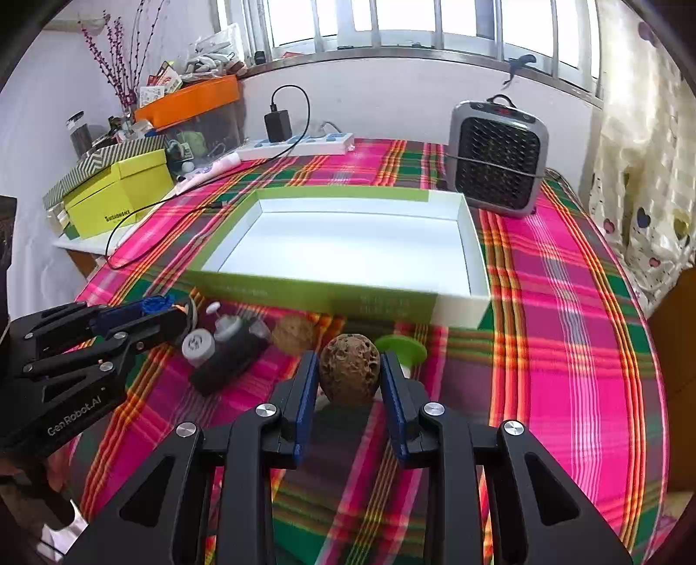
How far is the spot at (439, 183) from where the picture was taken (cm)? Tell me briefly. I'd say 33.4 cm.
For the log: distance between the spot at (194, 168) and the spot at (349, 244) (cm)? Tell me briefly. Just about 53.8 cm.
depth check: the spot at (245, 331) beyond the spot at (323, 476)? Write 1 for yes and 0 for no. 1
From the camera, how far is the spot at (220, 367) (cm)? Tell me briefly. The spot at (220, 367) sits about 15.4 cm away.
